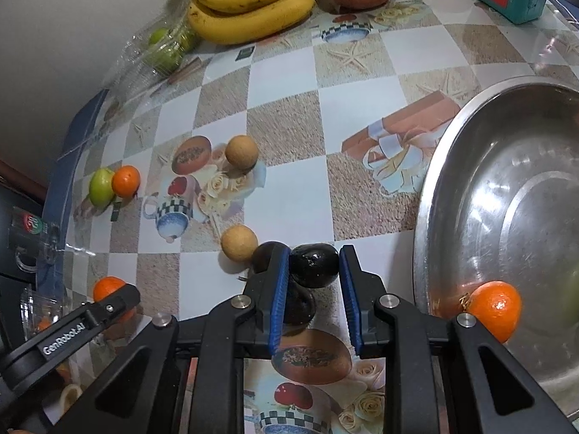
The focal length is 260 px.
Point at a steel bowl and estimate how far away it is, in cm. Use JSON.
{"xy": [447, 167], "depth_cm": 12.6}
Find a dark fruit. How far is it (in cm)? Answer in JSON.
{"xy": [314, 265], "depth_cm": 11.9}
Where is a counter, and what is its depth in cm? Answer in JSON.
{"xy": [295, 125], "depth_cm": 20.0}
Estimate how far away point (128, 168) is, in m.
0.230
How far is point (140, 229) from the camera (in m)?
0.222
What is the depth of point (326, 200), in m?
0.172
